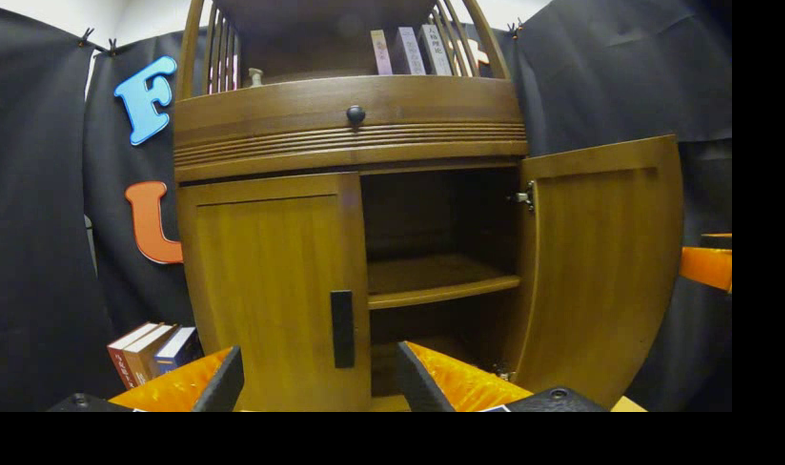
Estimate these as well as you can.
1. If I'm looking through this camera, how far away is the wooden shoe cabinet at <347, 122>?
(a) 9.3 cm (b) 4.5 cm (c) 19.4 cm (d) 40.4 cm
d
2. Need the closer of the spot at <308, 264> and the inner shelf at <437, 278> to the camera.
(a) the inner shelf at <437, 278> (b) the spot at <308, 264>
b
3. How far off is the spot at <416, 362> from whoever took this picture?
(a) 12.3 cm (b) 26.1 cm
a
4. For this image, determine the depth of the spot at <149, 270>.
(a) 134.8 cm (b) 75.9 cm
b
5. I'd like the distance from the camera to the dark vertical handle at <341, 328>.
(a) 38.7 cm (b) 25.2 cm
a
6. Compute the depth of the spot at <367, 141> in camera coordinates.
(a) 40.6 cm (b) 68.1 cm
a
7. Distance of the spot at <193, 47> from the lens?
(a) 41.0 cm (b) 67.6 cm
a
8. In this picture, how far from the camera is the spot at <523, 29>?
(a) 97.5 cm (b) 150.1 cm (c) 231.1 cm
a
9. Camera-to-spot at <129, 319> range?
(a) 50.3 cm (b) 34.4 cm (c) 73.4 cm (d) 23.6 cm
c
